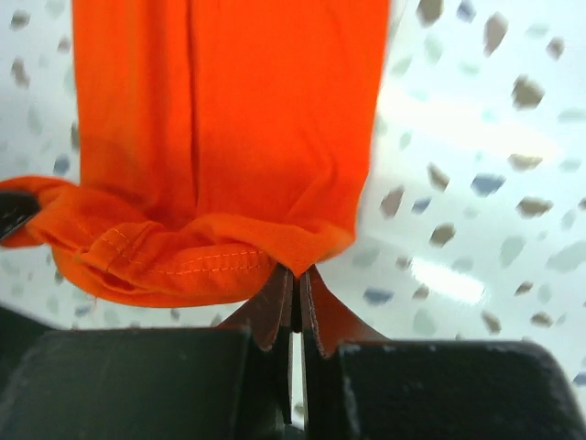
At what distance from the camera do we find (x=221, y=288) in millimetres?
161

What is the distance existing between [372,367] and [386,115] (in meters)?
0.219

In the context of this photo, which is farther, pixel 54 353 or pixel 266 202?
pixel 266 202

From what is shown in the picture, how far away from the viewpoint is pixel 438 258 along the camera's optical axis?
0.240m

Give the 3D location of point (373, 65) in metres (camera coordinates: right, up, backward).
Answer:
(0.045, 0.098, -0.220)

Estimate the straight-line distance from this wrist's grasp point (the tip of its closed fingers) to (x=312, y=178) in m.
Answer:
0.099

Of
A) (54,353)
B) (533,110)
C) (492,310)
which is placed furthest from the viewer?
(492,310)

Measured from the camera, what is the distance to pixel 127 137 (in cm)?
24.7

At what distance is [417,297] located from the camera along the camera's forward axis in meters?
0.248

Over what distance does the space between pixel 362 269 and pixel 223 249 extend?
122mm

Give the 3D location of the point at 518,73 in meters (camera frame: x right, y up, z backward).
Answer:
(0.130, 0.090, -0.212)

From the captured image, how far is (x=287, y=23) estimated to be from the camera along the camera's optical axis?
222 mm

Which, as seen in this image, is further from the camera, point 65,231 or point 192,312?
point 192,312

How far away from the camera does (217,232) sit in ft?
0.505

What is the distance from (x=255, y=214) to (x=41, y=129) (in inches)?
7.08

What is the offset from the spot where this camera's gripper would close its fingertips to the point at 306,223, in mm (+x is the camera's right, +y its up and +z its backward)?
(5, 19, -78)

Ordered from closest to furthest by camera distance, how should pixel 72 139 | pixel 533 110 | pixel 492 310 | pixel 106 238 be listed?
pixel 106 238 < pixel 533 110 < pixel 492 310 < pixel 72 139

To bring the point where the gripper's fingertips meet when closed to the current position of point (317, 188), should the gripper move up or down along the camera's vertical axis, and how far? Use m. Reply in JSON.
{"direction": "up", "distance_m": 0.042}

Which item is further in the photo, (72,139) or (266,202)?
(72,139)

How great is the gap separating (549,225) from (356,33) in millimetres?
170

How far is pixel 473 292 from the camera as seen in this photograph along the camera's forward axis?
241 millimetres

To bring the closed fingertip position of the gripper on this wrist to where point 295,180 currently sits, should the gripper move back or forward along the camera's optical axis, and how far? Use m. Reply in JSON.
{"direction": "forward", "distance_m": 0.087}

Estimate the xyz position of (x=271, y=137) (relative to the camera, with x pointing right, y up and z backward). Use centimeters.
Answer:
(-1.9, 5.8, -23.5)

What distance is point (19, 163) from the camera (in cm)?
27.8

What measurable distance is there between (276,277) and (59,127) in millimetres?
244

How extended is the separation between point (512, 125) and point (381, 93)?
3.22 inches

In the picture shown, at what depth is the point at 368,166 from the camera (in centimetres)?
23.2
